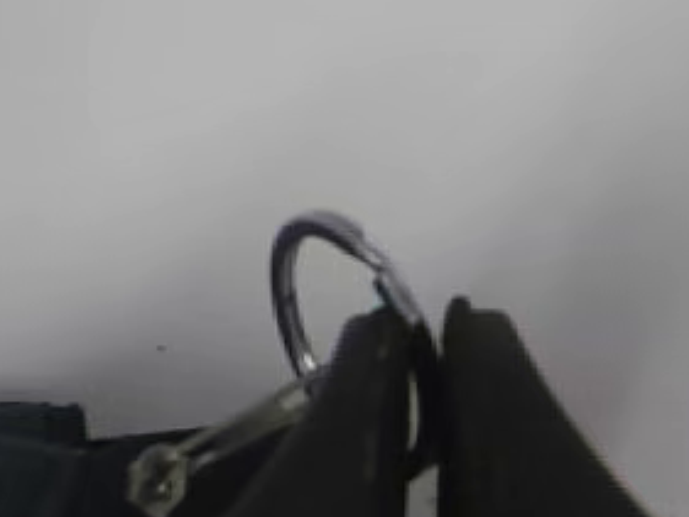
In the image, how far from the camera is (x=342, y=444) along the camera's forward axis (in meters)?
0.092

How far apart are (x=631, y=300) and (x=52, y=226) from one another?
15.0cm

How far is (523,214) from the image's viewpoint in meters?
0.311

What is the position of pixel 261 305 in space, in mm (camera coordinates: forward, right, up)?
(308, -21, -12)

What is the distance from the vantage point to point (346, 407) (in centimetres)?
9.7

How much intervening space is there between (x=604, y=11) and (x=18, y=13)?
0.547 ft

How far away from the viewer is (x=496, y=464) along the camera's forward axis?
89 mm

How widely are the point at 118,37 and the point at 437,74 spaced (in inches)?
3.57

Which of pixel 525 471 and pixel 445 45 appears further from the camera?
pixel 445 45

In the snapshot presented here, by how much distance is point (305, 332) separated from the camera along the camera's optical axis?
30.4 cm

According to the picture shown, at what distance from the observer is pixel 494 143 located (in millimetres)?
320

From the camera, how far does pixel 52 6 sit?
1.136 feet

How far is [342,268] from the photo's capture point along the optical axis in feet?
1.022

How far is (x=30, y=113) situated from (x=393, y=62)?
100 millimetres

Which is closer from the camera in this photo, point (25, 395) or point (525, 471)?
point (525, 471)

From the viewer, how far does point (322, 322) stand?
0.307m

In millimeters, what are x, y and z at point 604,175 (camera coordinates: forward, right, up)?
(314, 69, 22)

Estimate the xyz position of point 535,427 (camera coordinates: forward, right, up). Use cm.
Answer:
(9.4, 1.5, -1.3)

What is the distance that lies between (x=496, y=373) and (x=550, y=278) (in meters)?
0.207

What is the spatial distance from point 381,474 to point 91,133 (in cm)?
25.6

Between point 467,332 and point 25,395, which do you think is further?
point 25,395
